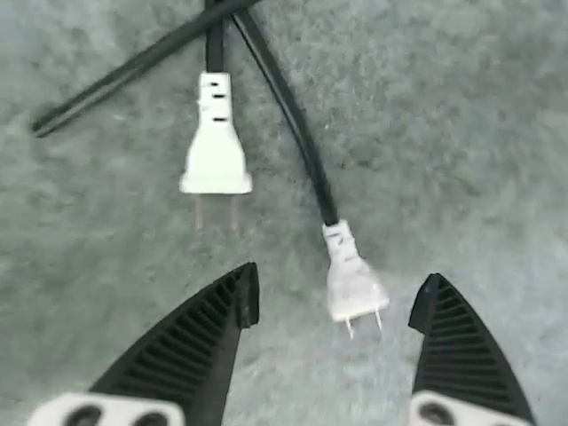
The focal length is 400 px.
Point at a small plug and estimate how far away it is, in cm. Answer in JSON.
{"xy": [352, 282], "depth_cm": 15.8}
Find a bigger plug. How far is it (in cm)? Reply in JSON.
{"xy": [215, 146], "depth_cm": 13.6}
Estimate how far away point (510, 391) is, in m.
0.080
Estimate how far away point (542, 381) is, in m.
0.200
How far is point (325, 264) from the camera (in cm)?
16.7
